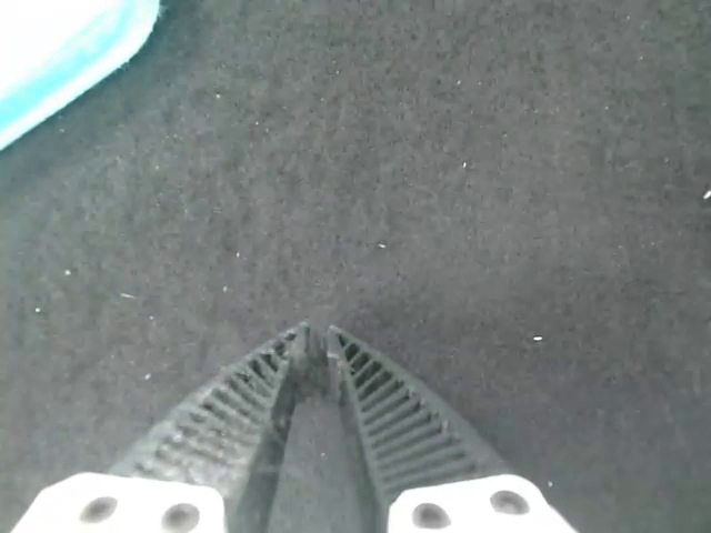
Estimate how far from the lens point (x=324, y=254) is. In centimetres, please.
13.2 cm

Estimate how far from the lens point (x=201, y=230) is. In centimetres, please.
13.6 cm

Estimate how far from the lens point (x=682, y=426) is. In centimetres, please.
11.9 cm

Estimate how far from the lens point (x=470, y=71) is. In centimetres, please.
13.5 cm

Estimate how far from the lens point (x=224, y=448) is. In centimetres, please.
8.5 cm

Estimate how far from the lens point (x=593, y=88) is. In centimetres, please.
13.0 cm

